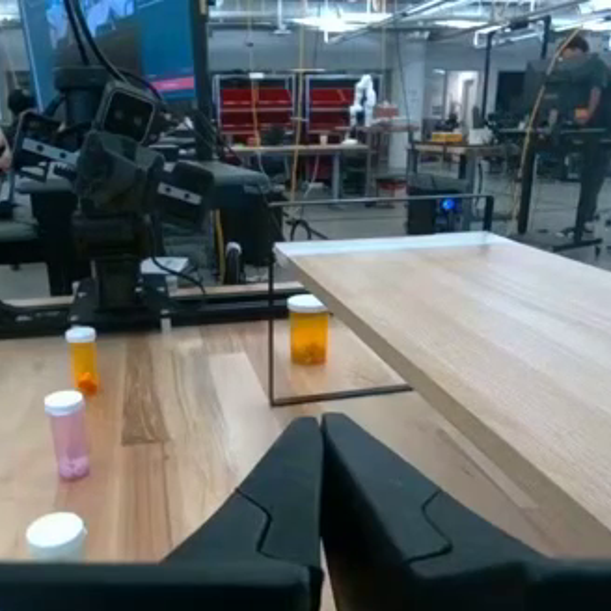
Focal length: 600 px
[request] If a fog effect that thickens with distance were added to this image, which of the white cap at (56, 533) or the pink bottle at (64, 403) would stay more clearly visible? Format: JSON
[reply] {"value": "the white cap"}
[request] If the pink bottle at (64, 403) were perfectly sharp in this shot, would any blur on the white cap at (56, 533) come from it being in front of the focus or behind the focus? Format: JSON
[reply] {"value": "in front of the focus"}
